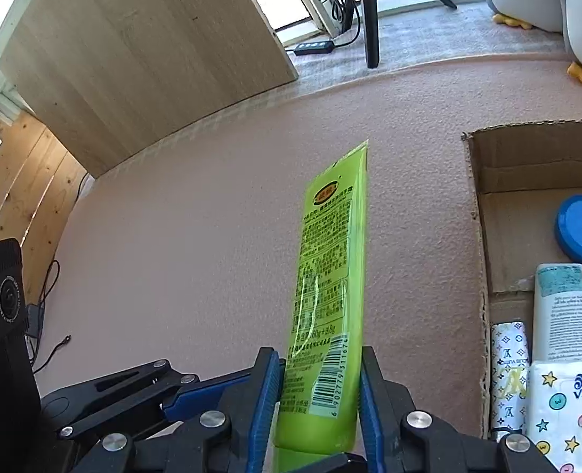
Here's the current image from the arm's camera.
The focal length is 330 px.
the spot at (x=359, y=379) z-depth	9.2 centimeters
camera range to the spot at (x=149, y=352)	31.3 centimeters
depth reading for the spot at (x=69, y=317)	45.8 centimeters
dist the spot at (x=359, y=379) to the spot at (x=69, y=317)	55.2 centimeters
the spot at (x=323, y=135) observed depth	33.3 centimeters
